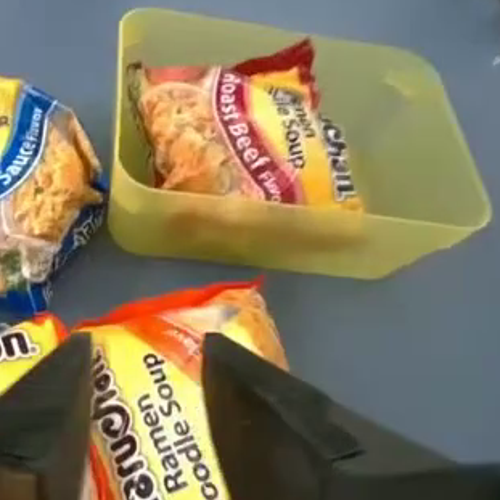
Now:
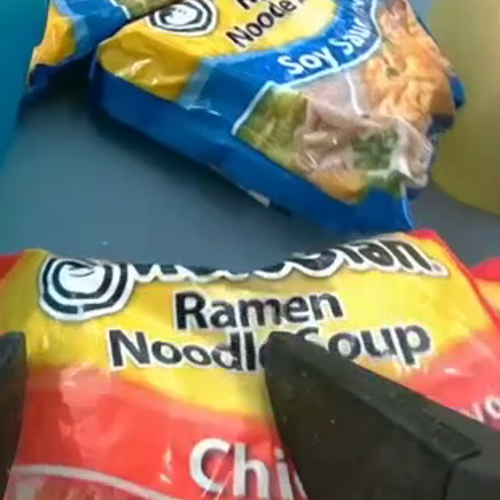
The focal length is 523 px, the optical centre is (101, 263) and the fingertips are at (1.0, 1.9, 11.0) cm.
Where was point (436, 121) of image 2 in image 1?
[86, 210]
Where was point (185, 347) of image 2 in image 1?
out of view
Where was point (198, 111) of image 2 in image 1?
out of view
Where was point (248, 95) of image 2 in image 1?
out of view
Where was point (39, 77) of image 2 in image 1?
out of view
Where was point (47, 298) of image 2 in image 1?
out of view
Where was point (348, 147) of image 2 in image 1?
out of view
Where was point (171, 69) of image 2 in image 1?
out of view
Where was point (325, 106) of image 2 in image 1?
out of view
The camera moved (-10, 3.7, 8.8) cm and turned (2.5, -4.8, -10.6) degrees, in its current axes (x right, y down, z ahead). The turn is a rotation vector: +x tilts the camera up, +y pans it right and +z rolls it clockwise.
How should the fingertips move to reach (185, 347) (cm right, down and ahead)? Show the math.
In image 1: out of view, so can't triangulate
Depth by eye: about 10.2 cm
Right of the camera = (x - centre x) * depth / focal length = (185 - 101) * 10.2 / 523 = 1.6 cm
Down from the camera = (y - centre y) * depth / focal length = (347 - 263) * 10.2 / 523 = 1.6 cm
From the fingertips = (right, down, depth) - fingertips = (1.6, 1.6, 10.2) - (1.0, 1.9, 11.0) = (0.6, -0.3, -0.8) cm
Between the fingers? yes
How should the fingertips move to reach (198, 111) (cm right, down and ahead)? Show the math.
In image 1: out of view, so can't triangulate
Depth by eye: about 16.6 cm
Right of the camera = (x - centre x) * depth / focal length = (198 - 101) * 16.6 / 523 = 3.1 cm
Down from the camera = (y - centre y) * depth / focal length = (111 - 263) * 16.6 / 523 = -4.8 cm
From the fingertips = (right, down, depth) - fingertips = (3.1, -4.8, 16.6) - (1.0, 1.9, 11.0) = (2.1, -6.7, 5.6) cm
Between the fingers? no
